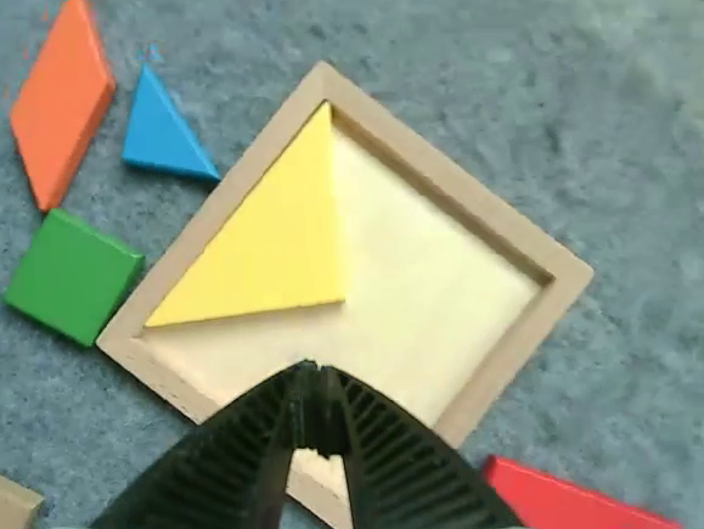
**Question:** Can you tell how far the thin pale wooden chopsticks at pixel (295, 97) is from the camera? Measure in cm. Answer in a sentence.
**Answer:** I don't see the thin pale wooden chopsticks anywhere in the frame.

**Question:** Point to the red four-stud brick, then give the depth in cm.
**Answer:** I can't answer that: there isn't a red four-stud brick in the photo.

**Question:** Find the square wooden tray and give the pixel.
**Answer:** (450, 183)

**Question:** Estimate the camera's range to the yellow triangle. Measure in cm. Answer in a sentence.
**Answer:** That's 18.3 centimetres.

